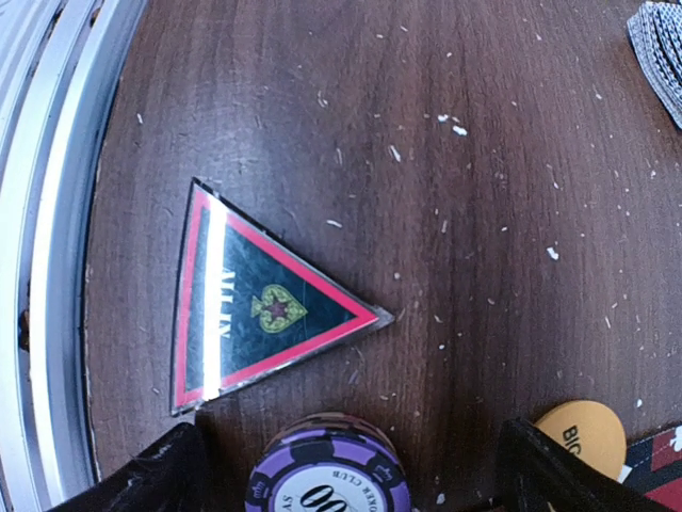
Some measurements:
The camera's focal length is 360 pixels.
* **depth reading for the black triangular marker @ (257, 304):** 91 millimetres
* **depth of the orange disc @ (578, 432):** 92 millimetres
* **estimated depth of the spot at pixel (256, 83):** 111 millimetres
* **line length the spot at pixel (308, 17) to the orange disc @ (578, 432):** 174 millimetres
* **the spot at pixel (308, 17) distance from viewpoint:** 115 millimetres
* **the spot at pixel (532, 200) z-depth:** 107 millimetres
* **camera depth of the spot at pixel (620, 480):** 91 millimetres
